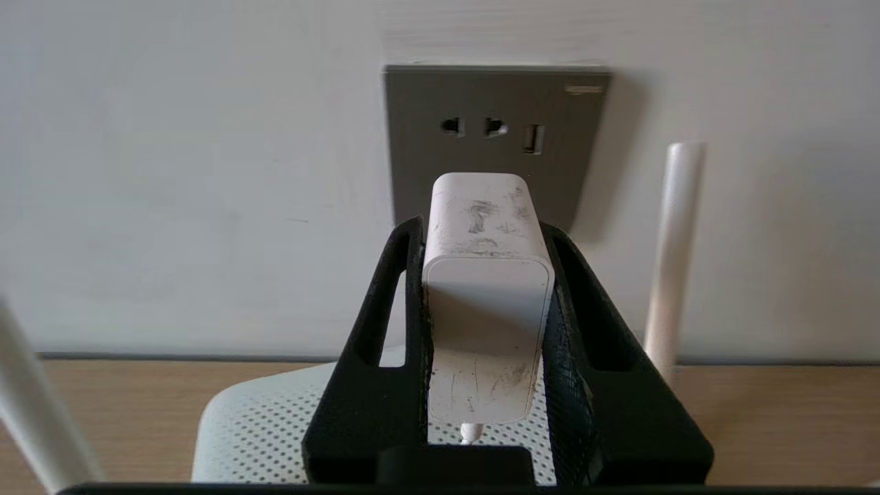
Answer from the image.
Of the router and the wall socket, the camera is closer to the wall socket.
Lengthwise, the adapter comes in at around 6.7 cm.
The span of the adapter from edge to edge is 2.7 cm.
